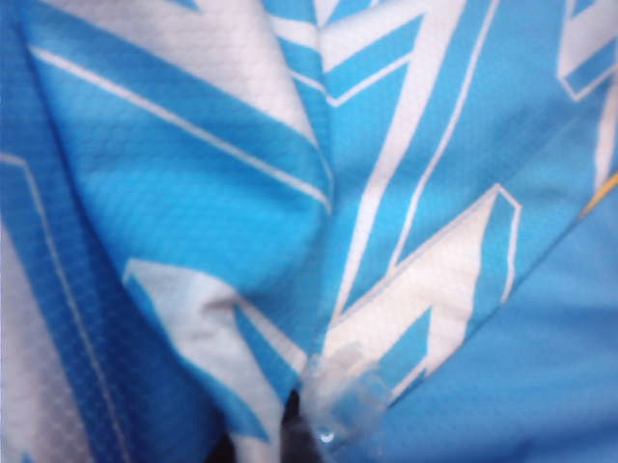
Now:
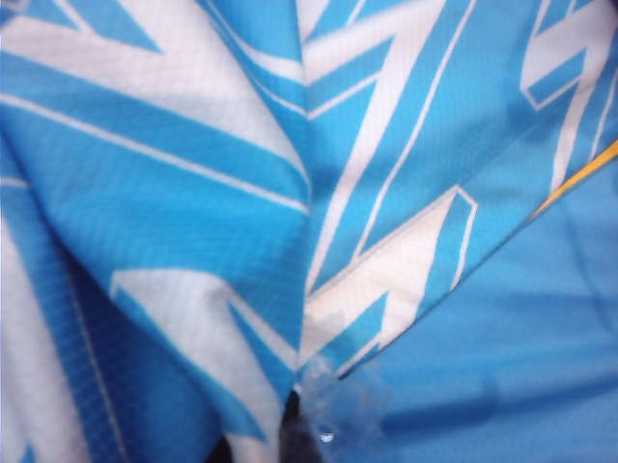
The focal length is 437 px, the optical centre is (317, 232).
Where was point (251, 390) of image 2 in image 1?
moved
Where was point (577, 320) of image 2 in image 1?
out of view
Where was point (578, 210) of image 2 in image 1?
out of view
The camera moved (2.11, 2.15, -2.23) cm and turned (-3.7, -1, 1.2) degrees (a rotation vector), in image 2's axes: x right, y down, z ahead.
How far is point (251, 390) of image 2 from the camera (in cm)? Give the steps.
Match in image 1: it moved, so can't triangulate
Depth by eye ~ 9.8 cm
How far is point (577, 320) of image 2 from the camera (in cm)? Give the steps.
Match in image 1: out of view, so can't triangulate
Depth by eye ~ 18.0 cm
